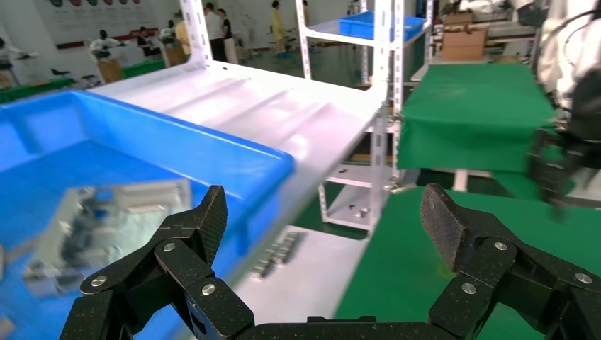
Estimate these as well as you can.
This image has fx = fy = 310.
Prompt: Which of the two, the surface at [530, 127] or the surface at [240, 226], is further from the camera?
Response: the surface at [530, 127]

Prompt: I'd like the distance from the camera to the surface at [75, 201]. [mm]
Response: about 323 mm

Prompt: How much distance separates the camera from the surface at [205, 75], in mm?
Response: about 767 mm

Prompt: Could you estimate how far the surface at [25, 107] is from the camera, in mm?
Response: about 404 mm

Prompt: depth of the surface at [95, 219]
[mm]
Response: about 317 mm

